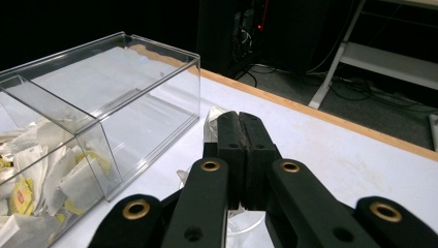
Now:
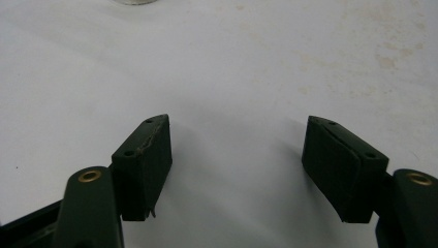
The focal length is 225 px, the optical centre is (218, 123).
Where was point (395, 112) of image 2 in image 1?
out of view
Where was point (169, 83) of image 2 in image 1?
out of view
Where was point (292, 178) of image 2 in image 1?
out of view
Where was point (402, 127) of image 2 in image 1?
out of view
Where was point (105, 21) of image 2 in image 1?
out of view
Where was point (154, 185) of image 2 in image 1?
on the gripper
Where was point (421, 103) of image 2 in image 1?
out of view
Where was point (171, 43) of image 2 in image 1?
out of view
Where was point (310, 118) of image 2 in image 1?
on the gripper
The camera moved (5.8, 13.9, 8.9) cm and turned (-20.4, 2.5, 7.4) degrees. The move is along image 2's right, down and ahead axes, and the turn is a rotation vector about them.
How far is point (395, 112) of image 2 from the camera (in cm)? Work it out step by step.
In image 1: out of view, so can't triangulate
Depth ~ 12.1 cm
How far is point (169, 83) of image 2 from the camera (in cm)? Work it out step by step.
In image 1: out of view, so can't triangulate
Depth ~ 12.9 cm
